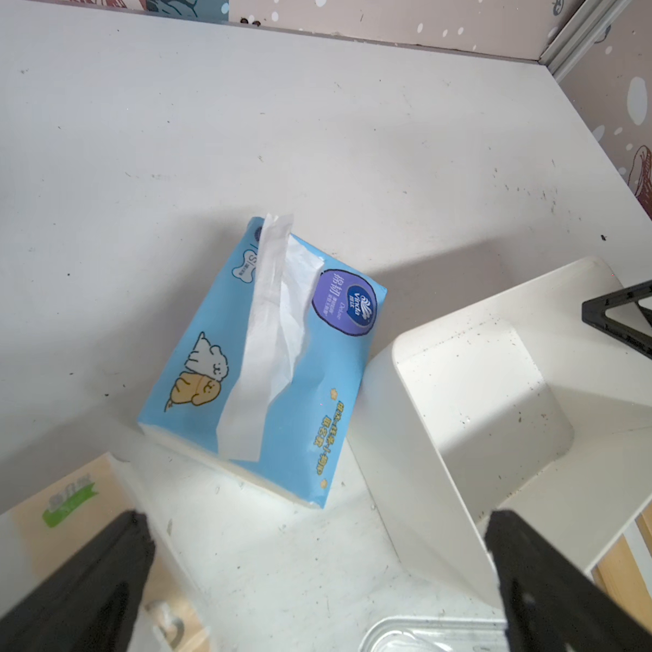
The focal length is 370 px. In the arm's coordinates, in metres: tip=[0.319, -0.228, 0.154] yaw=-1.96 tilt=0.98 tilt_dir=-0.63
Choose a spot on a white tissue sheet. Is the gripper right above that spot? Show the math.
White tissue sheet: pixel (265, 338)
Where the gripper would land: (242, 522)
Error right in the picture ≈ -0.010 m (measured parallel to the ground, though from here the point appears right of the landing spot)
Error up in the picture ≈ 0.069 m
Picture right, in the arm's axes = (cos(yaw), sin(yaw)) = (cos(-1.96), sin(-1.96)) = (-0.379, -0.925)
Picture up, in the arm's axes = (-sin(yaw), cos(yaw)) = (0.925, -0.379)
Move = error right × picture right + error up × picture up = -0.010 × (-0.379, -0.925) + 0.069 × (0.925, -0.379) = (0.068, -0.017) m
New position = tip + move = (0.319, -0.228) + (0.068, -0.017) = (0.387, -0.245) m
Length of the move = √(0.068² + (-0.017)²) = 0.070 m
Lined up (within 0.02 m)? 0.070 ≥ 0.02, so no
